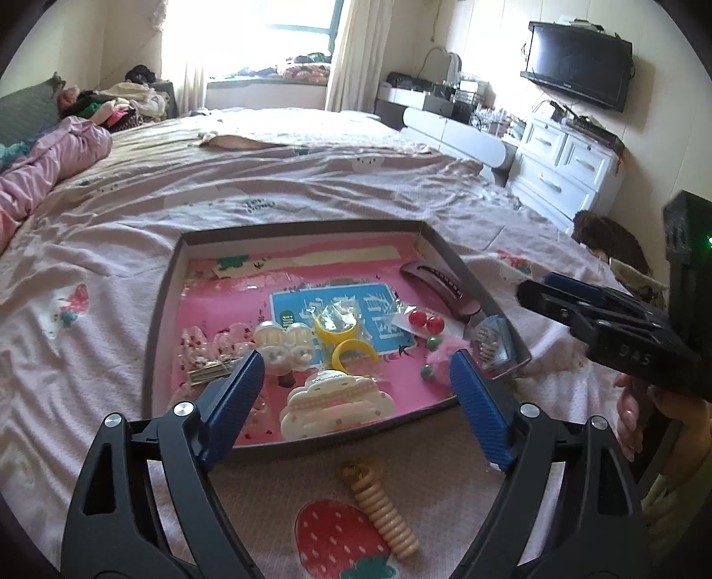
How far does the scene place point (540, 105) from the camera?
1158mm

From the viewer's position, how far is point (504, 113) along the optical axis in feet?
4.747

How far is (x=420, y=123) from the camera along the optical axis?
1856 mm

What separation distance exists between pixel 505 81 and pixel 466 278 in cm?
209.1

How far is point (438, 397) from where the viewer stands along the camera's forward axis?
20.2 cm

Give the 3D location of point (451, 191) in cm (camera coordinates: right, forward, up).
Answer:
(21.2, 55.9, 20.5)

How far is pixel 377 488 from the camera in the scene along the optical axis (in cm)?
12.9

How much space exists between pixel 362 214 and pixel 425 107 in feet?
6.331

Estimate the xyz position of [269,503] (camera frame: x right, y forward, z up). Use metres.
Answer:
(-0.053, 0.123, -0.136)

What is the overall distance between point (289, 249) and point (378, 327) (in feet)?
0.458

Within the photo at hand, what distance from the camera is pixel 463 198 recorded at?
53.6cm

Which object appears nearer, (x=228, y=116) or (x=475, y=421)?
(x=475, y=421)

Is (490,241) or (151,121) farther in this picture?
(151,121)

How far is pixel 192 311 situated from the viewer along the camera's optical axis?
0.223 m

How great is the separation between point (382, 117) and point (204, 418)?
9.465ft

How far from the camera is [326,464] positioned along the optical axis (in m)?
0.150

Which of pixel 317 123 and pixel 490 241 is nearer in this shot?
pixel 490 241

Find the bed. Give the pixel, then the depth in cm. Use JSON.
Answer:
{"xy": [312, 178], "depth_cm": 48.0}
